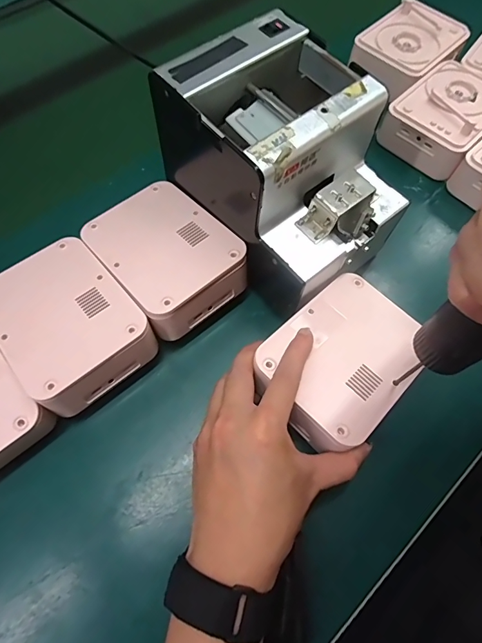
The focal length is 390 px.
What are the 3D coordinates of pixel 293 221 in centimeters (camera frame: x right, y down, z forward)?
(4.2, -7.9, 31.4)

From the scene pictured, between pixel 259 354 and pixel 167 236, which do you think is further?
pixel 167 236

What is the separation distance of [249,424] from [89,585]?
17.5cm

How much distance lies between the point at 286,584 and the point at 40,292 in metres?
0.274

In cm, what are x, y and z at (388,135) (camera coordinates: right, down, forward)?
(16.6, -20.9, 44.4)

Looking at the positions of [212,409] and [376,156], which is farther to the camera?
[376,156]

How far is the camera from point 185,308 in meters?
0.313

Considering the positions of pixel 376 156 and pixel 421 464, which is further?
pixel 376 156

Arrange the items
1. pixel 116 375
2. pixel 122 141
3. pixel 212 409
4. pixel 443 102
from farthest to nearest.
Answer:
pixel 122 141
pixel 443 102
pixel 116 375
pixel 212 409

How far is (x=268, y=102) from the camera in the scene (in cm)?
29.7

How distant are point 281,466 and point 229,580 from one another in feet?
0.220

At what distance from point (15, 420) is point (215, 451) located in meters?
0.147

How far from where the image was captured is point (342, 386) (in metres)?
0.287

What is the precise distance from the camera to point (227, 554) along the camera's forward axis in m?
0.225

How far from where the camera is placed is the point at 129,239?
0.334 meters

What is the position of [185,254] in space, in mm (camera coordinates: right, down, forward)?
(-45, -55, 323)

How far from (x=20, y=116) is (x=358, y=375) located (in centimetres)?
48.4

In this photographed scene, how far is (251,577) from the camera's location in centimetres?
22.0

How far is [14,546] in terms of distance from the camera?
289mm

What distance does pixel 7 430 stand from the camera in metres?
0.275

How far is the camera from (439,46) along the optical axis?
46.8 centimetres

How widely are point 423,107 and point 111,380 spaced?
16.64 inches

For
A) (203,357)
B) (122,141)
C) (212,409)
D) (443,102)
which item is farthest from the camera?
(122,141)
